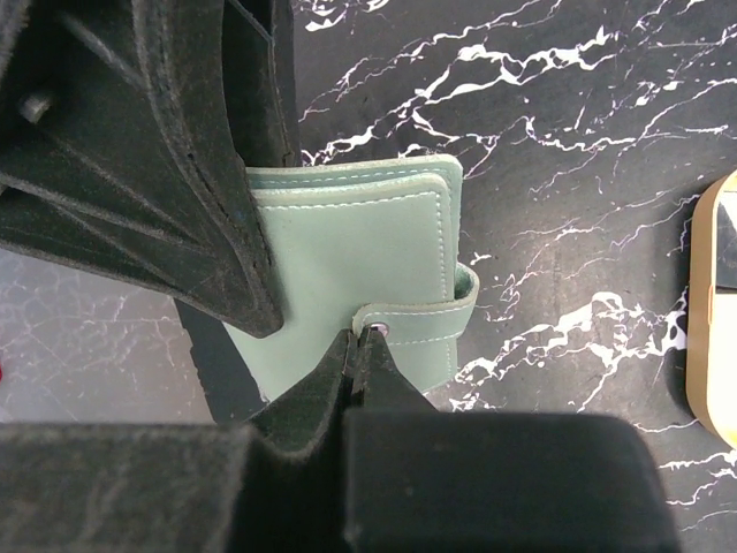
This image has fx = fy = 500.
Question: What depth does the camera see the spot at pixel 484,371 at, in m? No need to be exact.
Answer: The camera is 0.38 meters from the spot at pixel 484,371.

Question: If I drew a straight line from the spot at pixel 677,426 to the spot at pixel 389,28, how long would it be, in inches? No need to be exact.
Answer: Roughly 15 inches in a straight line.

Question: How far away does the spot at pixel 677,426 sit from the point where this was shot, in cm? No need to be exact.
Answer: It's roughly 35 centimeters from the lens.

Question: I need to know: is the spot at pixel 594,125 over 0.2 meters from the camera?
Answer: Yes

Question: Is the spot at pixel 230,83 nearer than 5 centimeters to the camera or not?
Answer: No

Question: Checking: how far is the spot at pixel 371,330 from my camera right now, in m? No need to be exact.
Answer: I'd say 0.14 meters.

